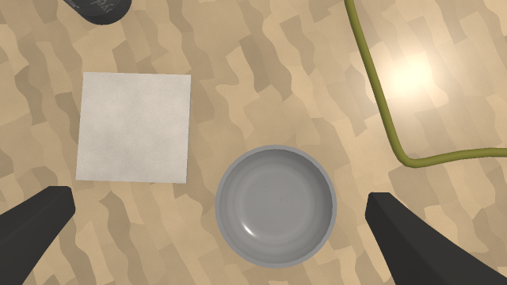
<question>how much distance between gripper fingers and the spot at (351, 39)
Measure in inches. Return JSON.</question>
<answer>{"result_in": 7.2}</answer>
<question>What translation, sideways and vertical only, points the jaws at the bowl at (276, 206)? Measure in inches. Return JSON. Use signs: + is left and up.</question>
<answer>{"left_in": -1.1, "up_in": -2.6}</answer>
<question>what is distance of the bowl to the camera
Measure in inches. Return JSON.</question>
<answer>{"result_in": 9.1}</answer>
<question>I need to center on the tile. Shift left or right? Return JSON.</question>
<answer>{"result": "left"}</answer>
